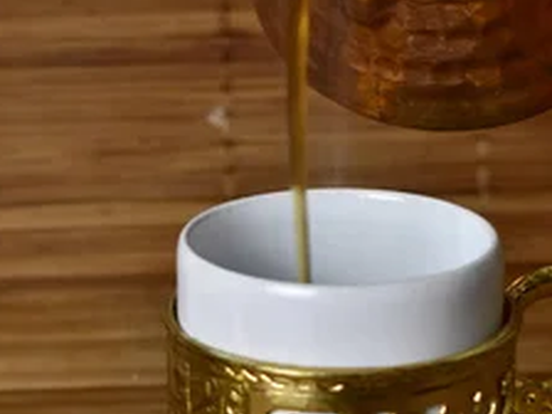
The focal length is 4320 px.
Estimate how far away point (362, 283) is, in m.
0.716
